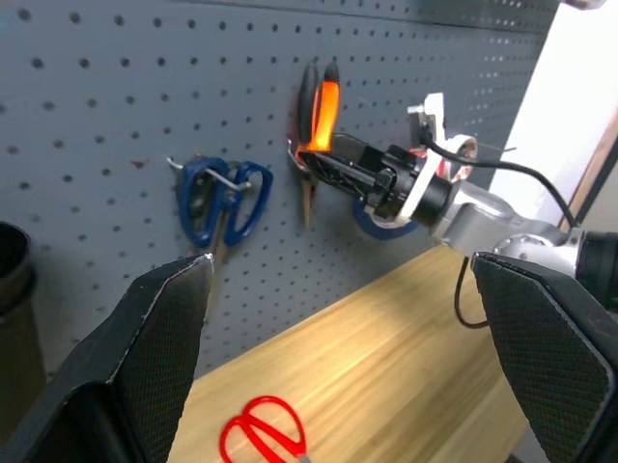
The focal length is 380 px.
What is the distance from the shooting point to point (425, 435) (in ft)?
1.39

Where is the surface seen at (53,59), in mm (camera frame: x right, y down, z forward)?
(-156, -109, 233)

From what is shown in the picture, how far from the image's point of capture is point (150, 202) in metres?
0.31

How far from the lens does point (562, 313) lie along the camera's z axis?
6.8 centimetres

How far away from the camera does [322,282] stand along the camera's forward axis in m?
0.53

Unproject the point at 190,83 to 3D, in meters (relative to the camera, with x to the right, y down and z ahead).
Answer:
(-0.088, -0.114, 0.287)

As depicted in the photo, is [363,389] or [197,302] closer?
[197,302]

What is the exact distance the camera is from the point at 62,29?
0.756ft

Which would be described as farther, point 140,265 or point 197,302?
point 140,265

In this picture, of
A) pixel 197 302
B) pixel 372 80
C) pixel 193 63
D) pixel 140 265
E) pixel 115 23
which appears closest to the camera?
pixel 197 302

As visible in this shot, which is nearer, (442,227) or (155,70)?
(155,70)

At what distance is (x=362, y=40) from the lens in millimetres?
375

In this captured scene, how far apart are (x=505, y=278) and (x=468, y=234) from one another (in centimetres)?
26.8

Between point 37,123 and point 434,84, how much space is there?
427 millimetres

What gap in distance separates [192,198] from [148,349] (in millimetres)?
260

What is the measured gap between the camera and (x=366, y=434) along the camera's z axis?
41.7 centimetres

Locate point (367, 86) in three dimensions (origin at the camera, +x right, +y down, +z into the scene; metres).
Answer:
(0.065, -0.159, 0.408)

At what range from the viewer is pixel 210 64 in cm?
29.0

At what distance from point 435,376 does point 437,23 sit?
43.3cm

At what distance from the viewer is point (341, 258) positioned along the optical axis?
20.94 inches

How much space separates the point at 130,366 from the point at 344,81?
1.215 ft

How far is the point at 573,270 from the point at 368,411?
0.881 feet

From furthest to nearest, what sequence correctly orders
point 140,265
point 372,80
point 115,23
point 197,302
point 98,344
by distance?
point 372,80
point 140,265
point 115,23
point 197,302
point 98,344
